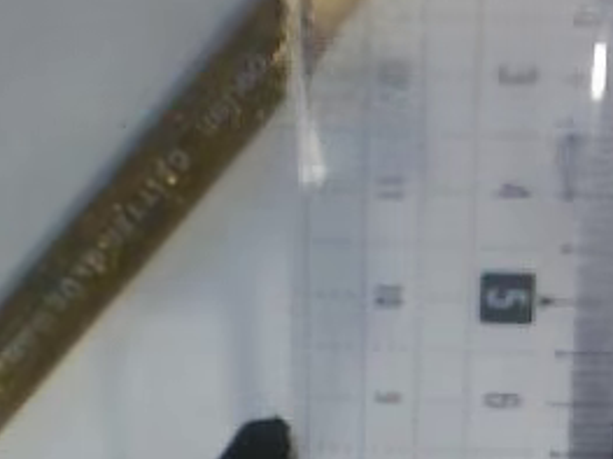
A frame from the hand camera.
The gold glitter-glue tube at (180,159) lies at roughly 0.20 m from the camera.
The estimated depth of the spot at pixel (441,262) from the camera is 0.11 m.
The range from the camera to the spot at pixel (73,22) is 0.20 m.
The 3D distance between the spot at pixel (511,271) and the gold glitter-glue tube at (180,159) comes to 0.10 m.
The spot at pixel (441,262) and the spot at pixel (73,22) are 0.11 m apart.
In camera coordinates, the spot at pixel (357,68) has a depth of 0.11 m.
In this image, the depth of the spot at pixel (399,17) is roughly 0.10 m.
